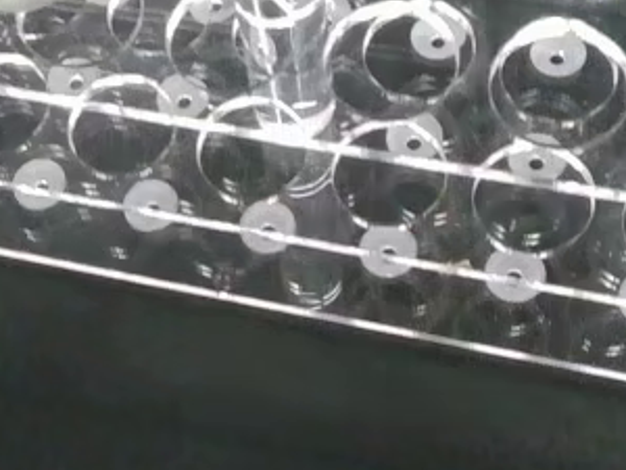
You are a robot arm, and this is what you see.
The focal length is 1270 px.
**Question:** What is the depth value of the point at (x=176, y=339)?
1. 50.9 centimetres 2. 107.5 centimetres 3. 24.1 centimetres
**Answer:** 3. 24.1 centimetres

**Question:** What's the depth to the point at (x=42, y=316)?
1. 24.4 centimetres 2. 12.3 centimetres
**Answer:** 1. 24.4 centimetres

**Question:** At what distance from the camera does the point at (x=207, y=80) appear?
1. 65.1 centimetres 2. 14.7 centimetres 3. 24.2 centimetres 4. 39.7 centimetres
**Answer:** 3. 24.2 centimetres

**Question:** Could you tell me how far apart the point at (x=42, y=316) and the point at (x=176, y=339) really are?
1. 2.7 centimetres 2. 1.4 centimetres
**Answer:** 1. 2.7 centimetres

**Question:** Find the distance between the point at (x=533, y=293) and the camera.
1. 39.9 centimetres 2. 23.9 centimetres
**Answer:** 2. 23.9 centimetres

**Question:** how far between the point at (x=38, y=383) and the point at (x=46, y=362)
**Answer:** 0.4 centimetres

